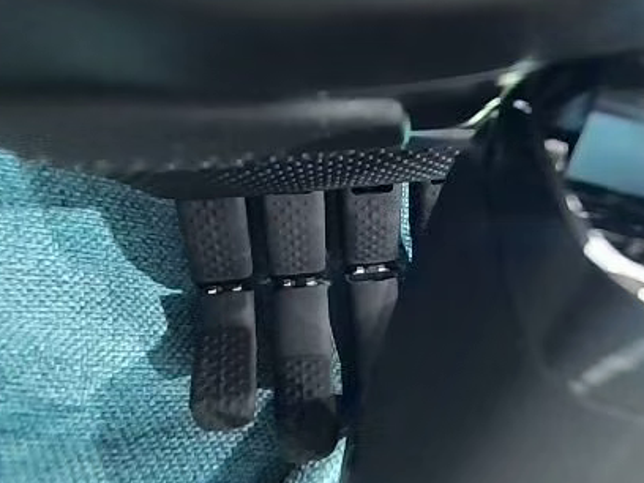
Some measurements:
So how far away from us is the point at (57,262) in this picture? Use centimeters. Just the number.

10.6

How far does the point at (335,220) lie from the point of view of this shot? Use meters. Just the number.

0.115

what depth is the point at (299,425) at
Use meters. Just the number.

0.109

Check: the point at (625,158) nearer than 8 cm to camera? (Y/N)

Y.

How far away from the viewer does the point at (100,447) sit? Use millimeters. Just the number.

106

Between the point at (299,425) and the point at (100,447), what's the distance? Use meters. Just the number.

0.043

